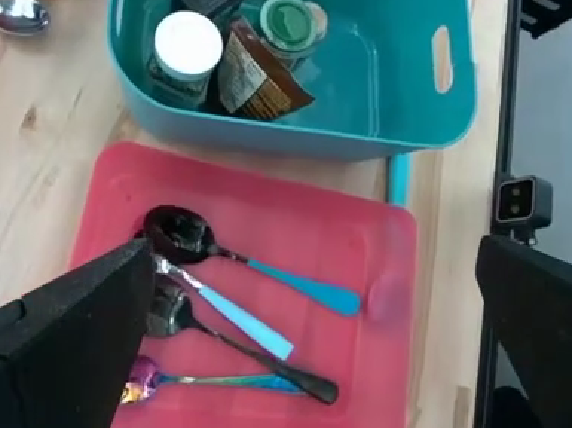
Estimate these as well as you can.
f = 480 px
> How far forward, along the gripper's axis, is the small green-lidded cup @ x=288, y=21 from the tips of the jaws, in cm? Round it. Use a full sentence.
Along the tool axis, the small green-lidded cup @ x=288, y=21 sits beyond the tool tip by 27 cm.
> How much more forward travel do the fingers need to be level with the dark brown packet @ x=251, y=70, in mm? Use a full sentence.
Depth-wise, along the approach, the dark brown packet @ x=251, y=70 lies in front of the fingers by 244 mm.
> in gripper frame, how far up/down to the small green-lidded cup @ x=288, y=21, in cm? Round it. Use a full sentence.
The up/down move of the end effector in its own frame that lines it up with the small green-lidded cup @ x=288, y=21 is 4 cm up.
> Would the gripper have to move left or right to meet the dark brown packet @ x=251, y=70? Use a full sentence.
For alignment with the dark brown packet @ x=251, y=70, the direction of travel is left.
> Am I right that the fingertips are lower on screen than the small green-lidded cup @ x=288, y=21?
Yes.
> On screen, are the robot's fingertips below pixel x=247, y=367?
No.
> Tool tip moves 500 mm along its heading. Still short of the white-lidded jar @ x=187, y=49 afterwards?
No
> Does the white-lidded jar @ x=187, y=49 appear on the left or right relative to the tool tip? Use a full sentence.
To reach the white-lidded jar @ x=187, y=49, the hand has to go left.
